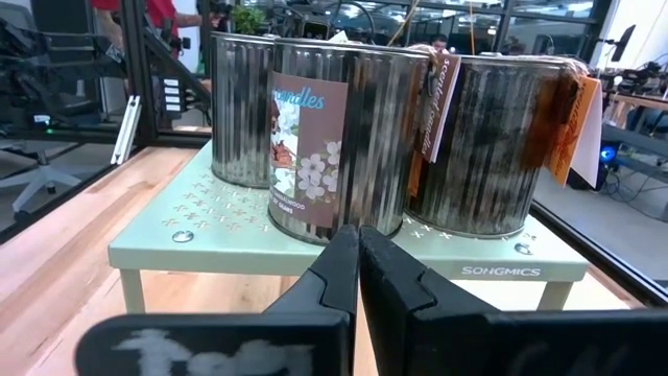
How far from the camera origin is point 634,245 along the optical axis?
2.213 m

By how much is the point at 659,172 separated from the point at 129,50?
12.560 ft

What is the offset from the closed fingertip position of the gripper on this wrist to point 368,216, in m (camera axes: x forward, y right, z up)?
(0.088, 0.011, 0.001)

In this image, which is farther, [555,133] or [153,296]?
[153,296]

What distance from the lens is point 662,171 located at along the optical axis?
9.257 feet

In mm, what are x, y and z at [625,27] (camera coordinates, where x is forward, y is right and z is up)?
(3847, 3358, 1817)

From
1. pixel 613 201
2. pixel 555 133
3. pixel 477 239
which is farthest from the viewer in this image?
pixel 613 201

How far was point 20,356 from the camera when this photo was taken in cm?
26.5

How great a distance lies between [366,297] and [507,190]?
14.7 centimetres

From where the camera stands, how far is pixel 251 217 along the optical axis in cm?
21.8

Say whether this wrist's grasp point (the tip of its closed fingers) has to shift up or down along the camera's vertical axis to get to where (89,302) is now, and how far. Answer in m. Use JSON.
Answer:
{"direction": "down", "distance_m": 0.091}

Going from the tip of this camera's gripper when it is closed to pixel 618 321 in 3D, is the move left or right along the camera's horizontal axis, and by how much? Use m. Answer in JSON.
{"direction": "right", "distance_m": 0.019}

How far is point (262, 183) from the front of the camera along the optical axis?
249mm

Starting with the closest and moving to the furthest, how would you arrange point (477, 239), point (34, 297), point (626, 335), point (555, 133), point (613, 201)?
point (626, 335)
point (555, 133)
point (477, 239)
point (34, 297)
point (613, 201)

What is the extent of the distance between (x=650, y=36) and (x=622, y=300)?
464.3 centimetres

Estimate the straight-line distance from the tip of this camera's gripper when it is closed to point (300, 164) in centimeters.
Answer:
9.0

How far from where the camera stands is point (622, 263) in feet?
1.414

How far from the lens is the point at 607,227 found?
2.433m

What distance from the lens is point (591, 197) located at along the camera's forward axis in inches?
113.89

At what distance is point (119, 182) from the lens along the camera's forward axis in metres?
0.560

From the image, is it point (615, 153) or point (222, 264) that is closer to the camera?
point (222, 264)

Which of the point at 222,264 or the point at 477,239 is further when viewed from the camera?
the point at 477,239

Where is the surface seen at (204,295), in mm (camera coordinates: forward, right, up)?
(341, -129, -109)

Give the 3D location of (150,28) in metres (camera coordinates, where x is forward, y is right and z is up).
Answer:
(0.654, -0.352, 0.307)

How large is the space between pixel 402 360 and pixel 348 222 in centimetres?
13.1

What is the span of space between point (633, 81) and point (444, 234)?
4310 mm
